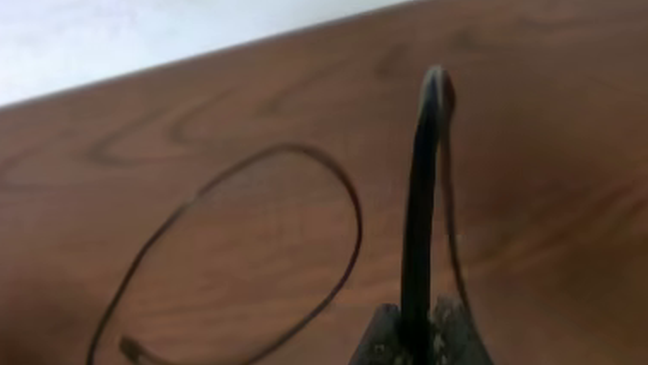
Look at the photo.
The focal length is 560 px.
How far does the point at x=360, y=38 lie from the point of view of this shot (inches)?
25.5 inches
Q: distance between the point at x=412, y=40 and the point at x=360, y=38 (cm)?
6.1 centimetres
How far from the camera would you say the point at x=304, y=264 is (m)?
0.530 metres
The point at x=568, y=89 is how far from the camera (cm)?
55.0 centimetres
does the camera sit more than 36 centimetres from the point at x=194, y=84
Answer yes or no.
yes
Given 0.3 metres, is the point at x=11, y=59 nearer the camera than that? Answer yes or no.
no
